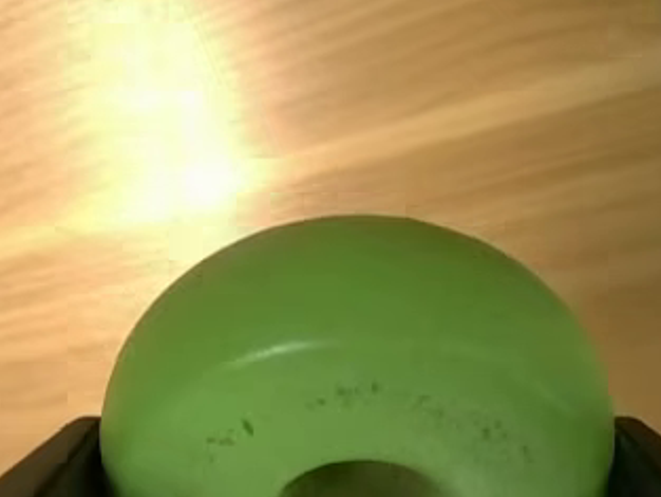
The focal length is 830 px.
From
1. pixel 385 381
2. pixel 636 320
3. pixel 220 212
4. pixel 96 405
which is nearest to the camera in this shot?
pixel 385 381

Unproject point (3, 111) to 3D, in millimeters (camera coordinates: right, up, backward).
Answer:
(-110, 46, -276)

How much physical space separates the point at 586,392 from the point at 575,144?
210 mm

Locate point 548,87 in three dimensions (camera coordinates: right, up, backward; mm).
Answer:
(72, 53, -270)

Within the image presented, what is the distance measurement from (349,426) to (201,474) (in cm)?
1.7

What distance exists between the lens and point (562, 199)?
0.290 meters

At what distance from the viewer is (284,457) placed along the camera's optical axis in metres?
0.085

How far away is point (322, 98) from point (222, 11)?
43mm

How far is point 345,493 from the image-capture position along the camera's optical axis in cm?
10.3

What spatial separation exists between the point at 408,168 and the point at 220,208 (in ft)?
0.222

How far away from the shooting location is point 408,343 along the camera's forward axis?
0.258 feet

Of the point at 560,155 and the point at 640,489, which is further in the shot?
the point at 560,155

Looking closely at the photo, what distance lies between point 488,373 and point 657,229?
0.787ft

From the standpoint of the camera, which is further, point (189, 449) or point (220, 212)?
point (220, 212)

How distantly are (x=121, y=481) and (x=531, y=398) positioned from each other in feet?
0.144

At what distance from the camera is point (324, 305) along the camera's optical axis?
0.262 ft

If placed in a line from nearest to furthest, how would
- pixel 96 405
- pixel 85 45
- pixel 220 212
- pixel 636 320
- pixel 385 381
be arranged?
1. pixel 385 381
2. pixel 85 45
3. pixel 220 212
4. pixel 636 320
5. pixel 96 405

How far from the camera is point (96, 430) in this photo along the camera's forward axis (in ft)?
0.304

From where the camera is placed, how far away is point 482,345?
80 millimetres

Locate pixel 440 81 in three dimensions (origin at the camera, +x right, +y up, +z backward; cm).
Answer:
(3.6, 5.5, -27.0)

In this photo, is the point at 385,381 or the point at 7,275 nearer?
the point at 385,381

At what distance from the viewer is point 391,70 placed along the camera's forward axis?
0.881 ft

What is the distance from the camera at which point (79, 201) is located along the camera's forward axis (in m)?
0.293
